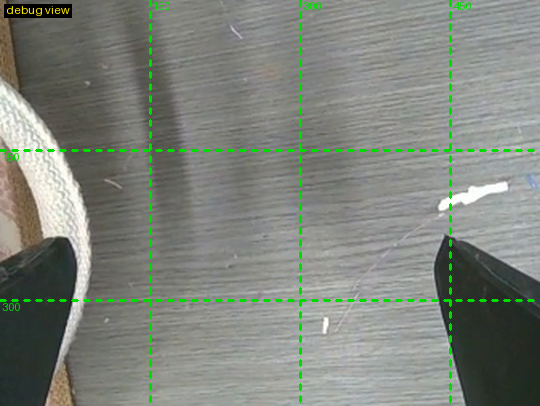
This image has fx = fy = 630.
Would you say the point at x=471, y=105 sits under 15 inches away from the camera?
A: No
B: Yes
B
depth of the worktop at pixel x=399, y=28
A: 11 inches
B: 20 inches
A
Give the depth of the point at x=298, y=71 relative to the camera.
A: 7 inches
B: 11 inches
B
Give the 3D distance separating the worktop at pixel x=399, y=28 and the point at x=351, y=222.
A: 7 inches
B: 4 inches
B
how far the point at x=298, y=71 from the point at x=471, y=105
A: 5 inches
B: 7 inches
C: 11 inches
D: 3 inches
D
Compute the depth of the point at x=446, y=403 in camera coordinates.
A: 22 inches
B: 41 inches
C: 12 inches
C
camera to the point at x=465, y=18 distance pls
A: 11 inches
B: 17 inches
A
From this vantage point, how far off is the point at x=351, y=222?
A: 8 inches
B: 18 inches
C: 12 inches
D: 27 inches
C
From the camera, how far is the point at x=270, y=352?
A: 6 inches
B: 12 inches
B
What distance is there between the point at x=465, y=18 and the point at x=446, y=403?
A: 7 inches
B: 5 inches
A
